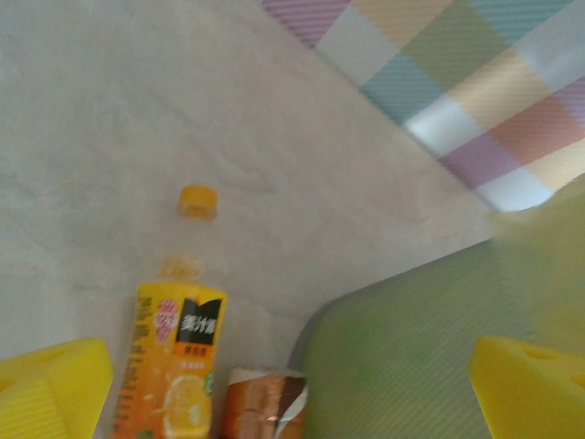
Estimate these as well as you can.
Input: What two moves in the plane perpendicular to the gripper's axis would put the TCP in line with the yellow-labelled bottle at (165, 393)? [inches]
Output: Left: 2.8 inches, down: 4.3 inches.
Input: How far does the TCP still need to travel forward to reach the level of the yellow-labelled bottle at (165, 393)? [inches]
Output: 2.9 inches.
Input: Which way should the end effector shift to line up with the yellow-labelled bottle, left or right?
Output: Left.
